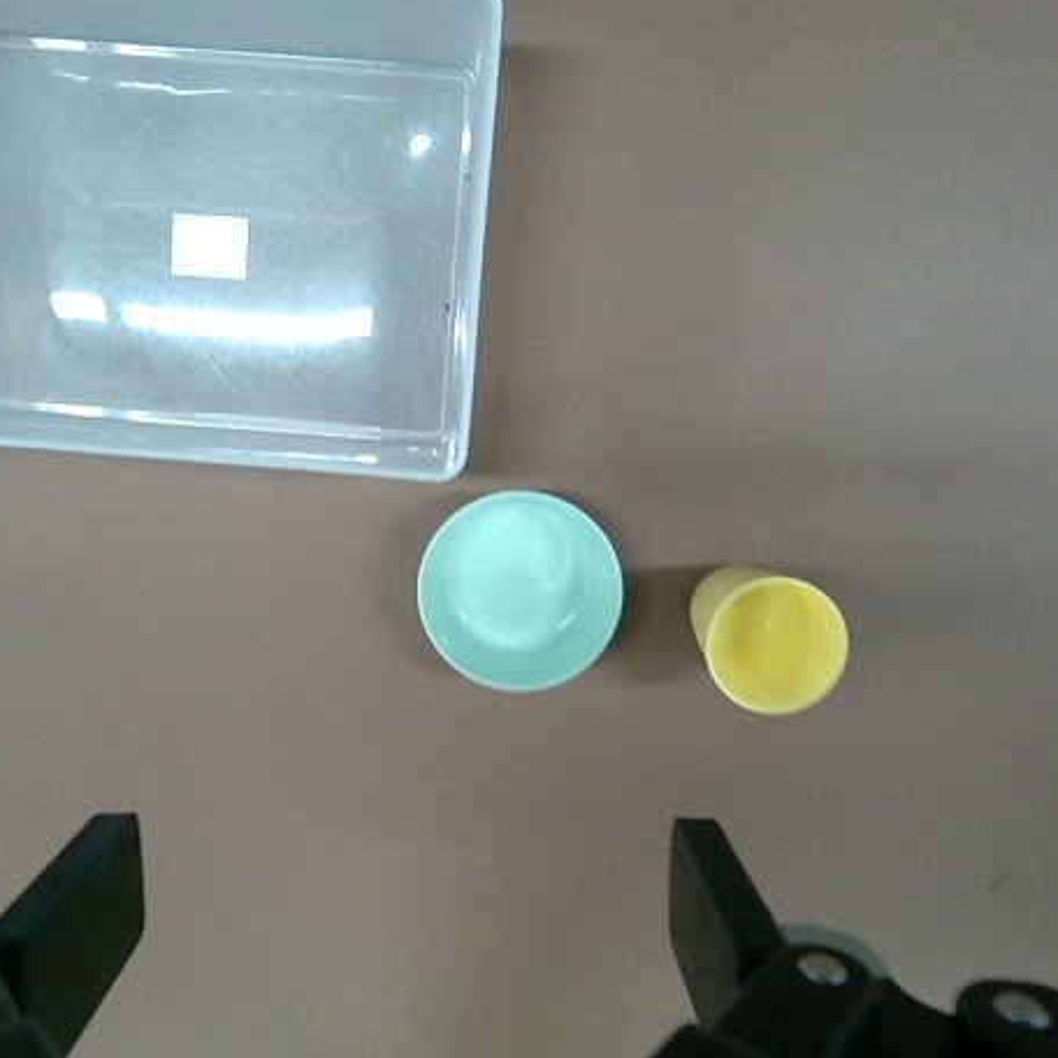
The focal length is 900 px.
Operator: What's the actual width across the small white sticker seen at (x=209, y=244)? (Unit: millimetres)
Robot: 45 millimetres
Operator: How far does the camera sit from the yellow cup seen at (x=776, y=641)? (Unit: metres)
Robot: 0.543 metres
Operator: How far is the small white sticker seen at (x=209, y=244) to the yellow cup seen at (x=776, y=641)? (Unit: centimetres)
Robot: 41.6 centimetres
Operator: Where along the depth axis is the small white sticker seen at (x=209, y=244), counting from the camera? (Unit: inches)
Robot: 21.1 inches
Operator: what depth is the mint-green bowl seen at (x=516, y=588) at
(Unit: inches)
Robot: 22.4 inches
